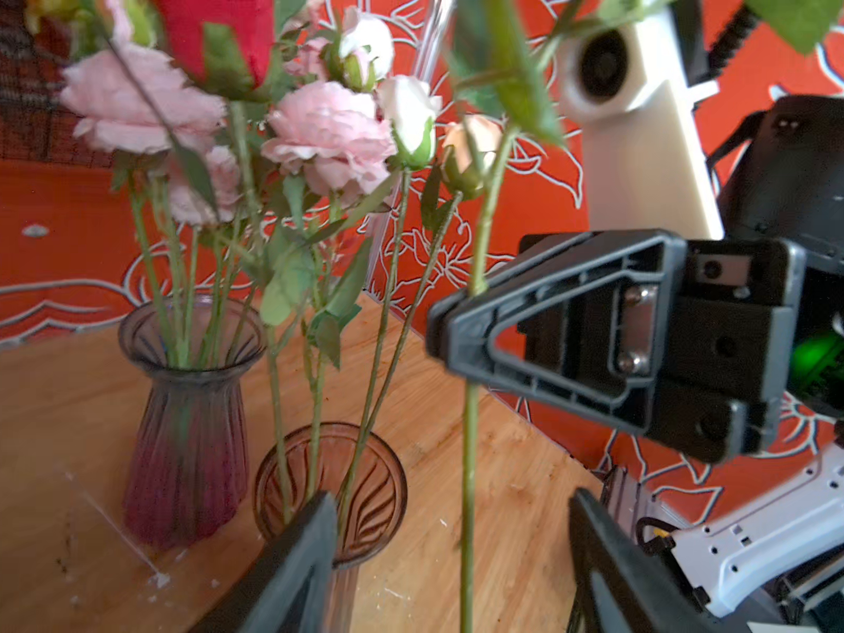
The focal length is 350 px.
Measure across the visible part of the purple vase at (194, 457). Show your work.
Physical size ≈ 22.4 cm
Edge pixels: (190, 309), (197, 541)
Size in the image = √((197 − 190)² + (541 − 309)²) = 232 px
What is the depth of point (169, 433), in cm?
30.0
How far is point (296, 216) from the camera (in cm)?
21.8
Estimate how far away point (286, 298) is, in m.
0.19
